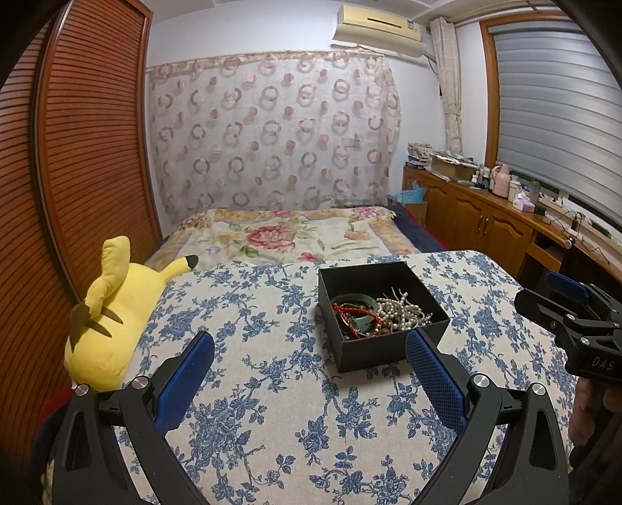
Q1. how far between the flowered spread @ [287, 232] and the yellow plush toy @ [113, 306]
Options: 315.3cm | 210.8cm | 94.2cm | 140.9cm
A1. 94.2cm

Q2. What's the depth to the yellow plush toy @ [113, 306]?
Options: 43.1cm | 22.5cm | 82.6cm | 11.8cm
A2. 43.1cm

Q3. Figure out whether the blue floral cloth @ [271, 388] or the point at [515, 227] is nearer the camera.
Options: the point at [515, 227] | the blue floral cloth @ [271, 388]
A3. the blue floral cloth @ [271, 388]

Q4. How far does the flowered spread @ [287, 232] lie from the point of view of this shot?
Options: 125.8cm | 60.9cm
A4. 125.8cm

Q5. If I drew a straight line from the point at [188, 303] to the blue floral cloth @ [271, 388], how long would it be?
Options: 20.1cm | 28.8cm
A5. 20.1cm

